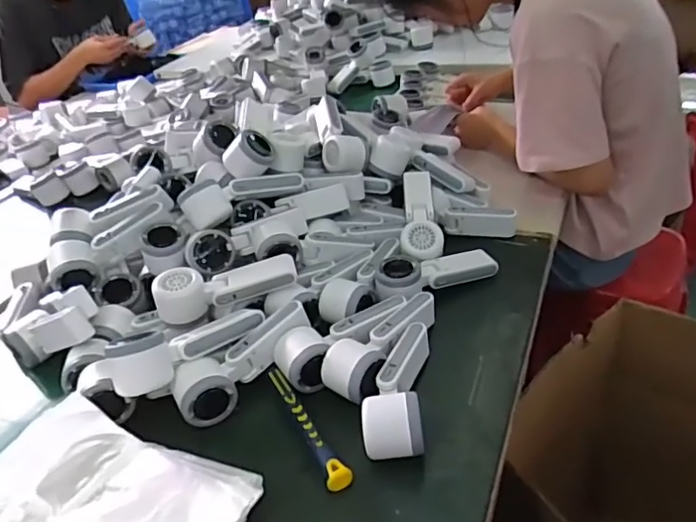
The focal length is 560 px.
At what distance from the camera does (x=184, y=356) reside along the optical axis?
1.957 ft

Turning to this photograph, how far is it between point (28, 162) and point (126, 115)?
238mm

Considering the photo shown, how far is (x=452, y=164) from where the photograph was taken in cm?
90.5

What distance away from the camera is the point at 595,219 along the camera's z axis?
2.977 feet

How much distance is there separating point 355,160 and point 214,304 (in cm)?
30.7

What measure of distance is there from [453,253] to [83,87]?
1554 millimetres

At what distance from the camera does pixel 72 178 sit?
113.1 centimetres

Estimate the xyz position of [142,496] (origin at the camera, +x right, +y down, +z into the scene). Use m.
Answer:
(-0.171, 0.197, 0.473)

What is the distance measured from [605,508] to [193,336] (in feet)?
3.24

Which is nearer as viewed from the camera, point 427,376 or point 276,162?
point 427,376

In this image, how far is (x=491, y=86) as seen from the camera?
106.4cm

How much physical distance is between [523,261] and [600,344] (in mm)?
340

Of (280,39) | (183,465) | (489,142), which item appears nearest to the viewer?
(183,465)

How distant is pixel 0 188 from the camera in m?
1.25

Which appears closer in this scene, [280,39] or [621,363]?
[621,363]

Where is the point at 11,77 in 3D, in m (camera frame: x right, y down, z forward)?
(-1.012, -0.552, 1.725)

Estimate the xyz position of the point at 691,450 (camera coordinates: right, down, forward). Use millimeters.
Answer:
(605, 333, 953)

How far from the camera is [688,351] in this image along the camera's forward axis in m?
0.84

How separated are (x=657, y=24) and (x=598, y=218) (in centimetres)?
30.6

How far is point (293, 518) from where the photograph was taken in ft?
1.66

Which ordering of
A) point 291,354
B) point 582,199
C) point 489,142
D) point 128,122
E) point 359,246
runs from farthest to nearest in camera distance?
point 128,122 > point 489,142 > point 582,199 > point 359,246 > point 291,354

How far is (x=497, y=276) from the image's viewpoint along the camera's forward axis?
2.406 ft

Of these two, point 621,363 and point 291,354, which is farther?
point 621,363
